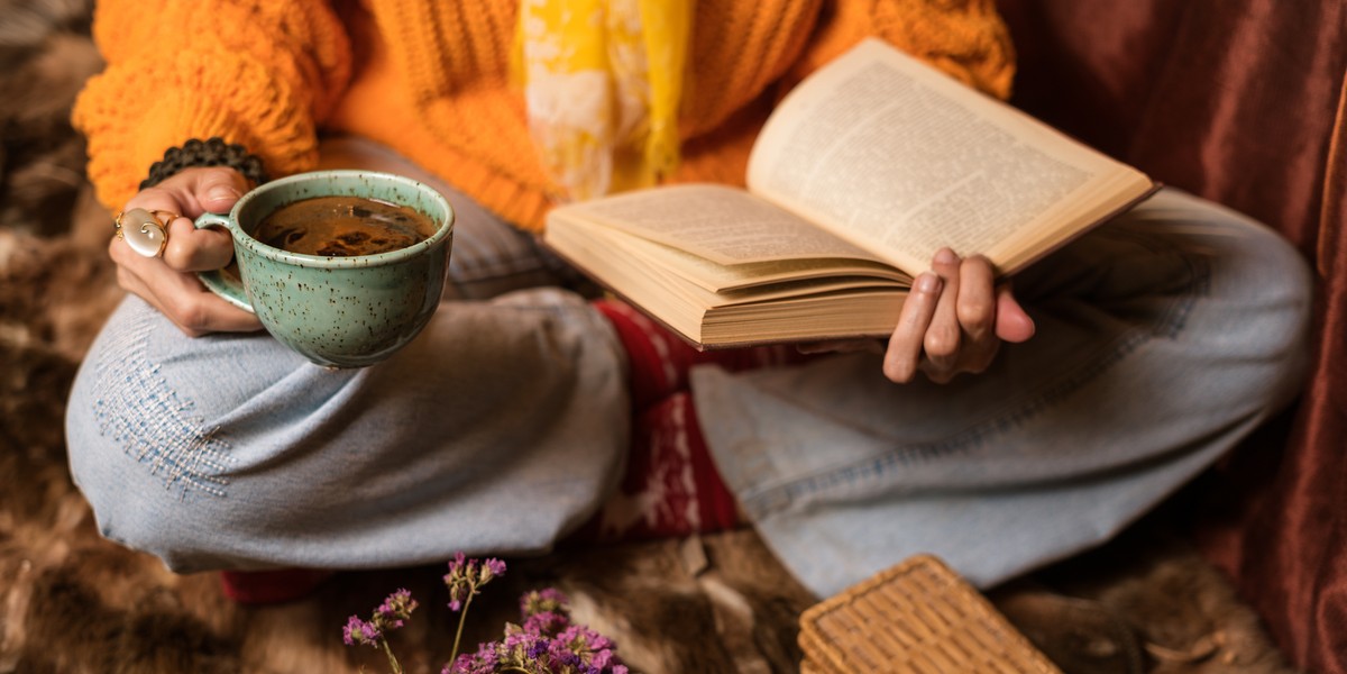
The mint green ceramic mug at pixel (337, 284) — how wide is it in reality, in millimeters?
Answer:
Looks like 98 mm.
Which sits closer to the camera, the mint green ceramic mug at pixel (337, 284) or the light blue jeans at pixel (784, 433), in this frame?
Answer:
The closer one is the mint green ceramic mug.
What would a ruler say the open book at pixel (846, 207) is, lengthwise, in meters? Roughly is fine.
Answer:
I'd guess 0.28 m.
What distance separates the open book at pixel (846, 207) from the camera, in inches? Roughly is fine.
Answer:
Roughly 31 in from the viewpoint.
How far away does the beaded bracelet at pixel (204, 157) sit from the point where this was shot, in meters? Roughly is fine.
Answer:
Around 0.74 m.
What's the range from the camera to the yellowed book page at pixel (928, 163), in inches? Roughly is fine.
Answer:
Maybe 31 in.
